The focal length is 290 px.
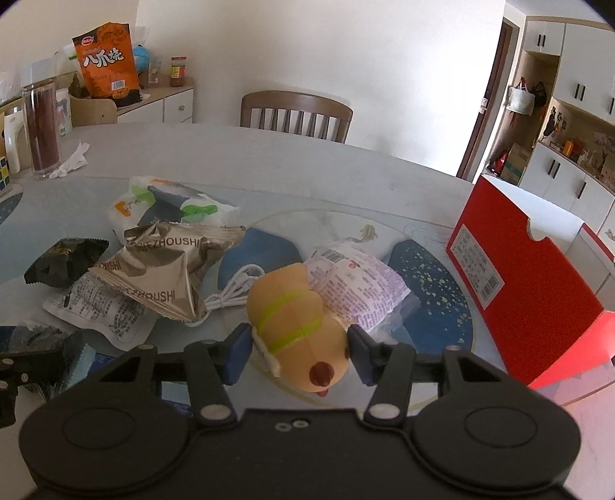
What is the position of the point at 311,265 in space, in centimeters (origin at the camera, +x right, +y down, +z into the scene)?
(0.7, 0.2, 20.2)

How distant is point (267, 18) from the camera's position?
0.846 meters

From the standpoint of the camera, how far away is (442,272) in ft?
0.959

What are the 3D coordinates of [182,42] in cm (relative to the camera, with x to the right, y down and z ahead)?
(-52.1, -96.4, 89.0)

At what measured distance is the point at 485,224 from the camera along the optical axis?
0.835 feet

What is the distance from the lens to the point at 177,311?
158mm

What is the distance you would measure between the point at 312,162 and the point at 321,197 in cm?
12.8

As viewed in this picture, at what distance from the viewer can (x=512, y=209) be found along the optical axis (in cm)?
21.5

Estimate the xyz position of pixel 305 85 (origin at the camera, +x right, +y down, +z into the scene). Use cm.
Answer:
(1.6, -75.4, 104.9)

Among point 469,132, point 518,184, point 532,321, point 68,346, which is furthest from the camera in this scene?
point 518,184

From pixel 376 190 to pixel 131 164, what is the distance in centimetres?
39.2

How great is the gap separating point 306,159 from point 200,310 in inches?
15.46

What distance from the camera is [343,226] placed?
328mm

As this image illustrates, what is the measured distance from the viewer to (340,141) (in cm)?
112.6

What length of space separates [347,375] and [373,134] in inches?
48.28

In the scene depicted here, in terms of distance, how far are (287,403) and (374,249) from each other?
0.637ft

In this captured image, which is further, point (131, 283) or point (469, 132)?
point (469, 132)

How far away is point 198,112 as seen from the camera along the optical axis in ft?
3.669

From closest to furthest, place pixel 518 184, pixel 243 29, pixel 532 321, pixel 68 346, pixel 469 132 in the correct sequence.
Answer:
pixel 68 346, pixel 532 321, pixel 243 29, pixel 469 132, pixel 518 184

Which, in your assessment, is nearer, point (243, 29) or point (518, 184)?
point (243, 29)

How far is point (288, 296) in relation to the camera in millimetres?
141

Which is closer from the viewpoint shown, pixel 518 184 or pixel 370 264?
pixel 370 264

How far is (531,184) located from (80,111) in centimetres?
291.1
